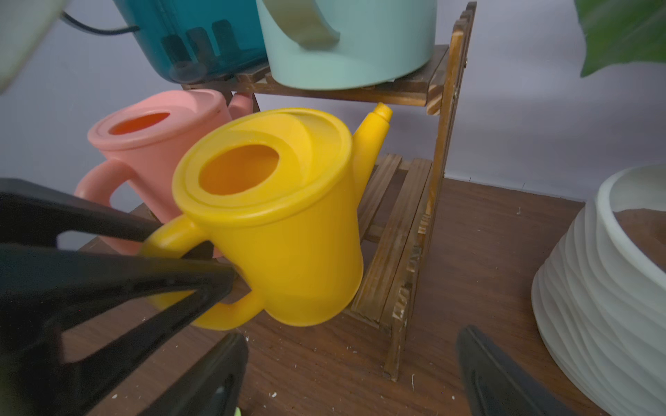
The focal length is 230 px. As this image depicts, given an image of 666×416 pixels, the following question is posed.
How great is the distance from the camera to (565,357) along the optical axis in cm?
24.2

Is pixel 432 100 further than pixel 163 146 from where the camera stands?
No

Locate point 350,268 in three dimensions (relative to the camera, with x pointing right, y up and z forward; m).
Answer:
(0.007, -0.039, 0.163)

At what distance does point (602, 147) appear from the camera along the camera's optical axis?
1.211 feet

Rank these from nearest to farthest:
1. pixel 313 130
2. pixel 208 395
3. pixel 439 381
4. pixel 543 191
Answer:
1. pixel 208 395
2. pixel 313 130
3. pixel 439 381
4. pixel 543 191

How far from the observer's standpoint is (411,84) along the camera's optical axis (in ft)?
0.490

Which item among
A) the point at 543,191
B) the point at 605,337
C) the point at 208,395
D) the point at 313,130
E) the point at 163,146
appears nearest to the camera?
the point at 208,395

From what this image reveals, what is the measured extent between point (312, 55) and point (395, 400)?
0.320 meters

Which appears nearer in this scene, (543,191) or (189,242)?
(189,242)

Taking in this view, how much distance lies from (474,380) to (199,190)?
0.462 ft

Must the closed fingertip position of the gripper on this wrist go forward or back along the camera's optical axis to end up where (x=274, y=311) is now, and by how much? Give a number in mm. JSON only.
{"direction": "forward", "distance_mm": 76}

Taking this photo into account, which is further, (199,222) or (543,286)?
(543,286)

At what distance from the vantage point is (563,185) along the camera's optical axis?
428 millimetres

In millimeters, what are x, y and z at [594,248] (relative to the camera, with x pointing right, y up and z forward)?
(217, -31, 198)

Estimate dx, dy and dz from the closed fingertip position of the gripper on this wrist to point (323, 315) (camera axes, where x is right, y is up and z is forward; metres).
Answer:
(-0.013, -0.021, 0.074)

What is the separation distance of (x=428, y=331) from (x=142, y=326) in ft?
0.997

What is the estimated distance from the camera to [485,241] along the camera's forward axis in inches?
15.08

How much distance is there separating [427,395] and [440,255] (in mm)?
182

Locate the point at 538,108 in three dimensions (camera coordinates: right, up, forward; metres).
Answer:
(0.317, 0.150, 0.373)

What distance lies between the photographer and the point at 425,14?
5.52 inches

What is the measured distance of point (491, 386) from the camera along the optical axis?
0.073 metres

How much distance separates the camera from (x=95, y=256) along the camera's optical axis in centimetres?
8.3

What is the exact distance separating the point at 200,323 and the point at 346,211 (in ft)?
0.358

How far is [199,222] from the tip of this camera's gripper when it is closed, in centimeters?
8.3

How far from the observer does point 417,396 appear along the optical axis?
0.262 m

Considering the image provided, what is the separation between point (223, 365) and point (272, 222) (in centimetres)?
5.3

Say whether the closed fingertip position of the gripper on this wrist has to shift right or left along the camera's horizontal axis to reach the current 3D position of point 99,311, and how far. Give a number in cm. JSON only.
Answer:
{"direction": "left", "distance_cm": 8.8}
